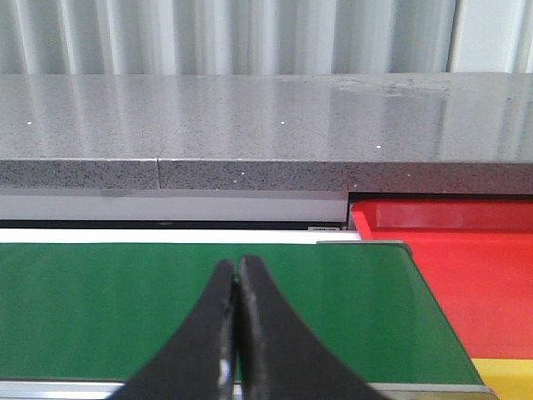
[request] Drag the green conveyor belt seen at (36, 310) horizontally toward the nearest side edge of the frame. Which of its sides is at the front, left or right? Answer in JSON.
[reply] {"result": "left"}
[request] If the yellow strip seen at (509, 376)'s image x-coordinate (increasing rightward) were mistakenly reported using the green conveyor belt seen at (36, 310)'s, would the value be too small or too large? Answer in JSON.
[reply] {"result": "too small"}
[request] If the image is revealed gradually from the bottom up, which of the yellow strip seen at (509, 376) or the green conveyor belt seen at (36, 310) appears last? Answer in JSON.
[reply] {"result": "the green conveyor belt"}
